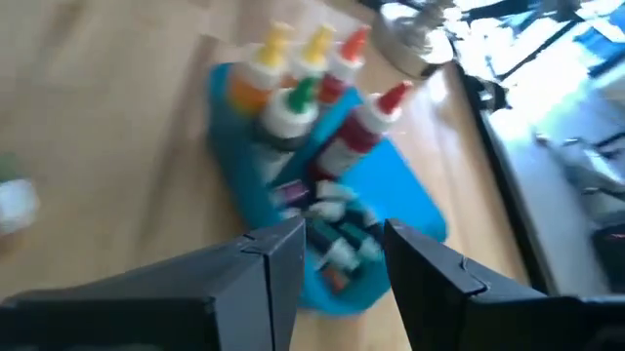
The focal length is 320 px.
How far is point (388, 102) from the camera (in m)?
0.22
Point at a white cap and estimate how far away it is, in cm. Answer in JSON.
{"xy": [287, 125], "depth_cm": 18.3}
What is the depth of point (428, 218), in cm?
25.0
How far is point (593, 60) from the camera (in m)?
3.84
